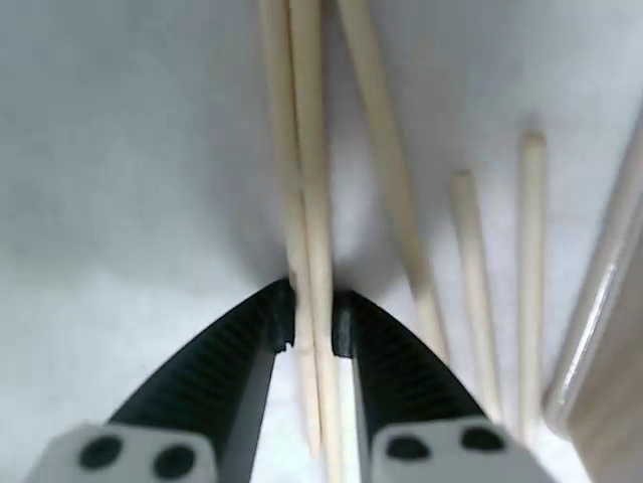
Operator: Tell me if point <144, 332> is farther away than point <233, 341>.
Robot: Yes.
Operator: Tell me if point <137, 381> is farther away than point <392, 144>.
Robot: Yes.
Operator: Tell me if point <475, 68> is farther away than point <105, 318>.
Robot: No.
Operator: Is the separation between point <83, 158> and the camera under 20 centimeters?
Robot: Yes.
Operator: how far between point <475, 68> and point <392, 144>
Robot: 2.5 centimeters.
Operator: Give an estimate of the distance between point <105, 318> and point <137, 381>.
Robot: 2.8 centimeters.
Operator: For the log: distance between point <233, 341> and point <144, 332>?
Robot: 5.3 centimeters.
